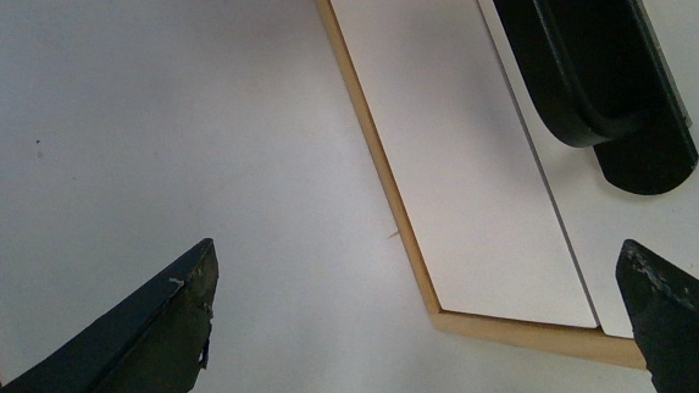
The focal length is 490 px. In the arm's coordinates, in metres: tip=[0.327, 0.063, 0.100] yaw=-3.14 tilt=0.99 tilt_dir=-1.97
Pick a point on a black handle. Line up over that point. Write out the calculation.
Black handle: at (576, 22)
Going straight down, the gripper lands at: (209, 289)
Gap right in the image ≈ 0.053 m
Gap up in the image ≈ 0.070 m
Image right, in the arm's axes = (cos(yaw), sin(yaw)) = (cos(-3.14), sin(-3.14)) = (-1.000, -0.002)
Image up, in the arm's axes = (-sin(yaw), cos(yaw)) = (0.002, -1.000)
Move = gap right * image right + gap up * image up = 0.053 * (-1.000, -0.002) + 0.070 * (0.002, -1.000) = (-0.053, -0.070) m
Goal = tip + move = (0.327, 0.063) + (-0.053, -0.070) = (0.274, -0.007) m
Length of the move = sqrt((-0.053)^2 + (-0.070)^2) = 0.088 m
Lined up before moving (within 0.02 m)? 0.088 >= 0.02, so no
